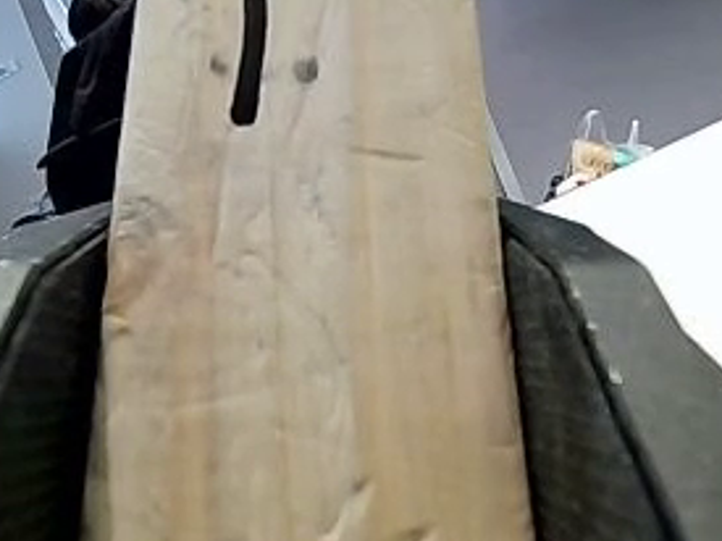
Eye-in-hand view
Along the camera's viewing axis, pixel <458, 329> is 7.6 cm out.
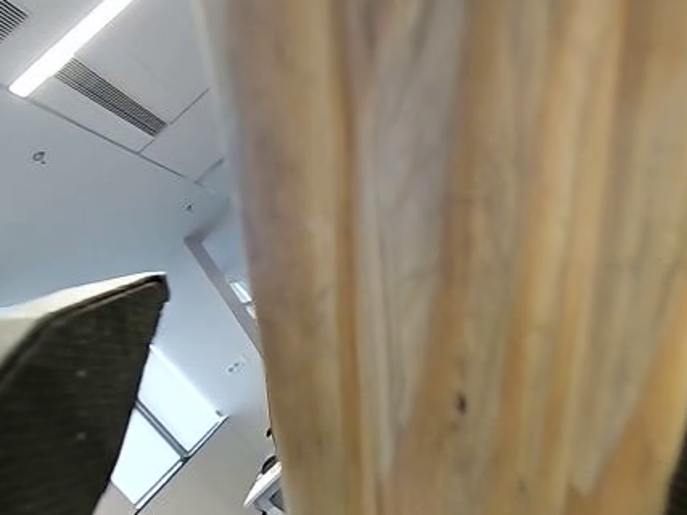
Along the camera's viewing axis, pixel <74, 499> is 7.1 cm out.
